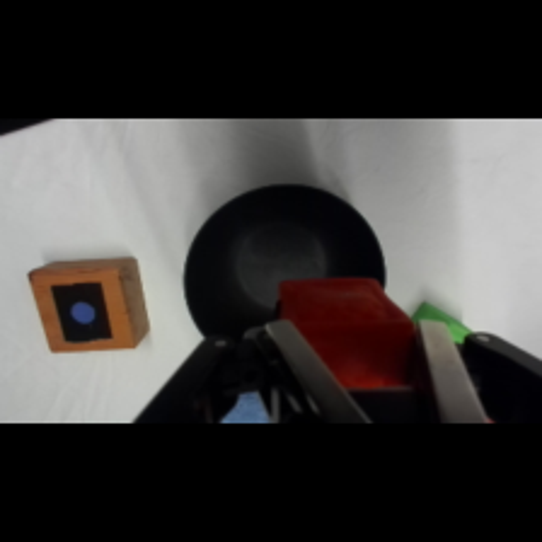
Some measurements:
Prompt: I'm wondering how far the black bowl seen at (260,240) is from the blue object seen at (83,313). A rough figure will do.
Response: around 0.19 m

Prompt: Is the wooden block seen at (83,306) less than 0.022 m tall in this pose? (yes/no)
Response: no

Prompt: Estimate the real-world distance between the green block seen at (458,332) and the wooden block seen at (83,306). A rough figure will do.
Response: around 0.36 m

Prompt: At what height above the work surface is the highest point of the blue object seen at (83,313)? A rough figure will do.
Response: around 0.04 m

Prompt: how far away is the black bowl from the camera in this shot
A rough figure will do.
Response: around 0.30 m

